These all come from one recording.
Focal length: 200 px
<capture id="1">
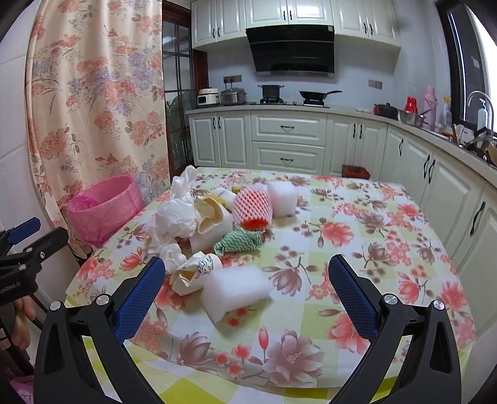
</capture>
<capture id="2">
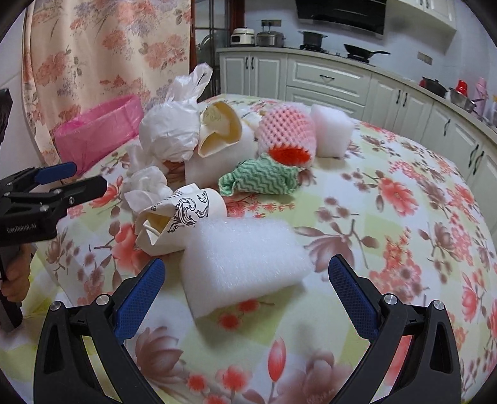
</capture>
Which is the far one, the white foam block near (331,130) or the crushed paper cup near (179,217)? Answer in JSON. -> {"answer": "white foam block"}
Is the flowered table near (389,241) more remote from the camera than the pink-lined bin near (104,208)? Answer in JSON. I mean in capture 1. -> {"answer": false}
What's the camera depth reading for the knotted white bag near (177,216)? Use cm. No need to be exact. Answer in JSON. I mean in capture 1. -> {"answer_cm": 32}
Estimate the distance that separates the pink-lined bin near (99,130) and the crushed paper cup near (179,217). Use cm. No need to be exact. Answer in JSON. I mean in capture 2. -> {"answer_cm": 33}
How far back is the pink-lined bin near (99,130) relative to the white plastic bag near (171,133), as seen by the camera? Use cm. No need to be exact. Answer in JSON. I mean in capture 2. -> {"answer_cm": 10}
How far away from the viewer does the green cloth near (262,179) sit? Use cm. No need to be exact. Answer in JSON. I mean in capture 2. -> {"answer_cm": 21}
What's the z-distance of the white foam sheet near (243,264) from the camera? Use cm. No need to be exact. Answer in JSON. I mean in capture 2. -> {"answer_cm": 11}
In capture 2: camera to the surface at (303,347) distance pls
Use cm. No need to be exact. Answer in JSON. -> {"answer_cm": 11}
